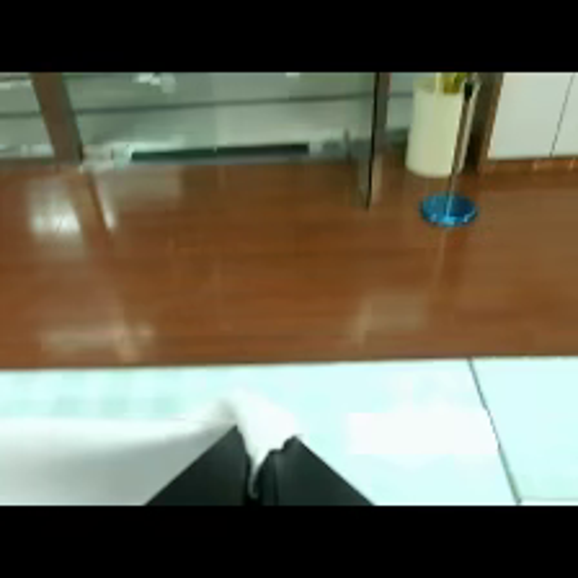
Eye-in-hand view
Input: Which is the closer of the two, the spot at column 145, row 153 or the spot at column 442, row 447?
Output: spot at column 442, row 447
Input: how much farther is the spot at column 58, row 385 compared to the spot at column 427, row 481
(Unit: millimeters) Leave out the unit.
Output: 159
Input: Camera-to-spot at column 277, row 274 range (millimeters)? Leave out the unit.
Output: 1649
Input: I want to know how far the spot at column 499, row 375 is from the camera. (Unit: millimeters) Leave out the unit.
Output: 946
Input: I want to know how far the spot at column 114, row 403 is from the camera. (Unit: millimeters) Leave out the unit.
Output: 918
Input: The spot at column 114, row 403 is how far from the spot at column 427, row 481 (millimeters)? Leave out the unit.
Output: 472
